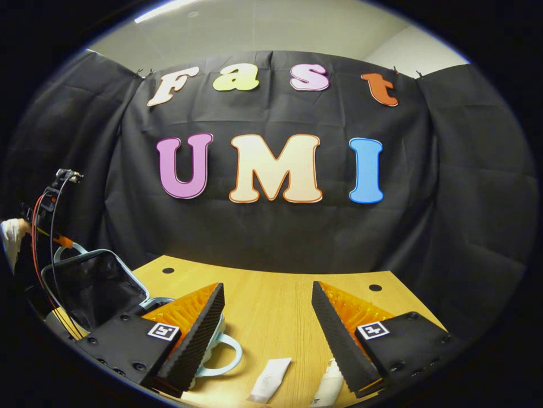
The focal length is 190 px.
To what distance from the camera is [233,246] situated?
788mm

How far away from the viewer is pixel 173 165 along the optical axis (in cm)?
76.8

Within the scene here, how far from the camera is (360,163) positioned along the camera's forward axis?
2.377ft

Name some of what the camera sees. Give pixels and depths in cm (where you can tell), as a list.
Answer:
- table (269, 283): 65.2 cm
- white pump bottle (327, 385)
- white tube (269, 379)
- lid (97, 286)

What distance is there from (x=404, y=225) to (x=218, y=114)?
109.3 cm

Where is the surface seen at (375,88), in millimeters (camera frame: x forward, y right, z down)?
(684, 583, -737)

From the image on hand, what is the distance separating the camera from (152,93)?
737mm

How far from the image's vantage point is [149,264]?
66.9 centimetres

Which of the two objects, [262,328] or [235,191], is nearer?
[262,328]

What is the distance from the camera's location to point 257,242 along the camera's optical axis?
78.0 cm

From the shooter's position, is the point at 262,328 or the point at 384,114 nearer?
the point at 262,328

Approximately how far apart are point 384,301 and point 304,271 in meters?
0.403

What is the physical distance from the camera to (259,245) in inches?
30.72

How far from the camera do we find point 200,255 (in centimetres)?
80.3

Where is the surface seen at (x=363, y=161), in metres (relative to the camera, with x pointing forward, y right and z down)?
(0.722, 0.414, -0.219)

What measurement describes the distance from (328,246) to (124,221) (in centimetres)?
113.2

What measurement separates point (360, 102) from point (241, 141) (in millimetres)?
646

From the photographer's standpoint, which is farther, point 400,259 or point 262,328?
point 400,259
